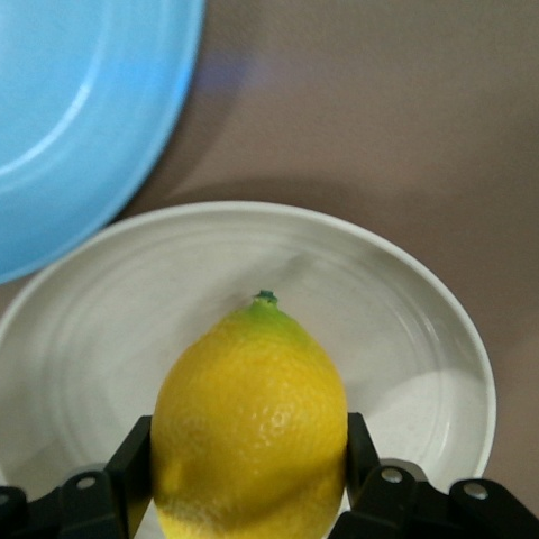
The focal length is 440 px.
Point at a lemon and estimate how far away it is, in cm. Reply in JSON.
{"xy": [248, 432], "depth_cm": 12.0}
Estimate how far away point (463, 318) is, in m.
0.17
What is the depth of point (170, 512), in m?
0.12
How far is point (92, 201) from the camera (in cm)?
13.9
